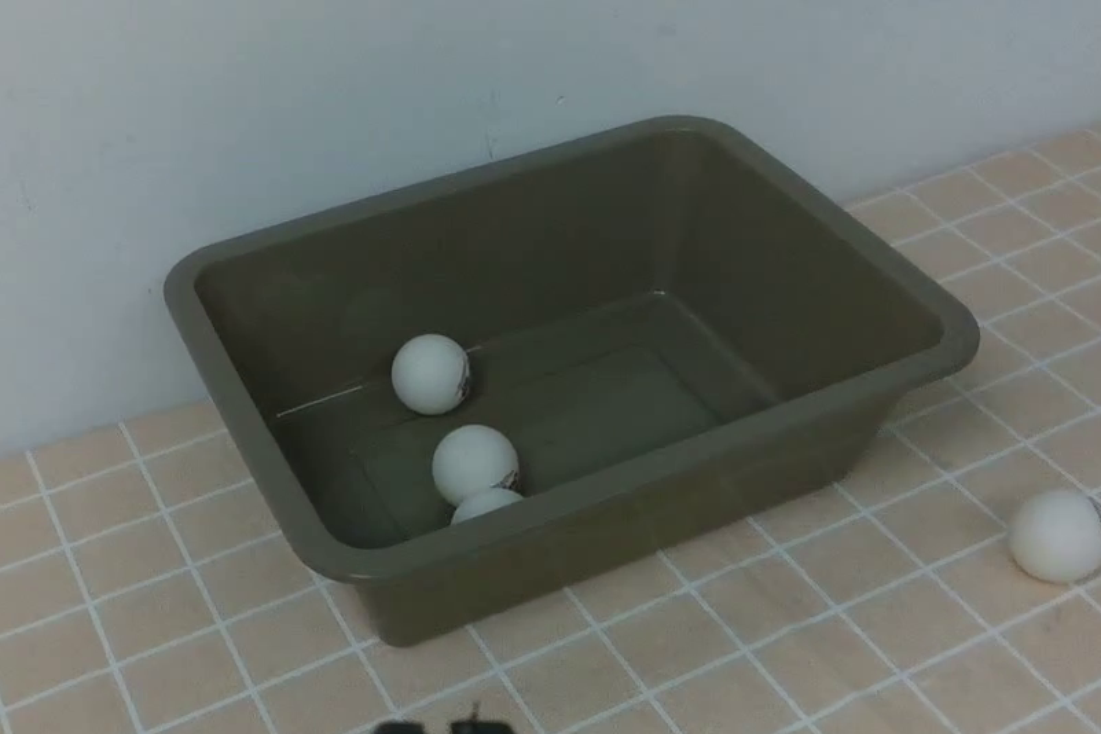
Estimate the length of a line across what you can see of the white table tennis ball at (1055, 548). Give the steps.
Physical size ~ 4.0 cm
Opposite edges: (1045, 581), (1075, 491)
Size in pixels = sqrt((1075 - 1045)**2 + (581 - 491)**2) = 95 px
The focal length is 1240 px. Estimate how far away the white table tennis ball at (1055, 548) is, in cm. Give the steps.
Depth = focal length * physical size / size in pixels = 1240 * 4.0 / 95 = 52.2 cm
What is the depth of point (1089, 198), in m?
0.762
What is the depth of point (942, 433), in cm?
61.4
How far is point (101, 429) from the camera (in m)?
0.640
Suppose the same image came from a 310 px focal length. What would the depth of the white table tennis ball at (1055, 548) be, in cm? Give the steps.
Depth = focal length * physical size / size in pixels = 310 * 4.0 / 95 = 13.1 cm
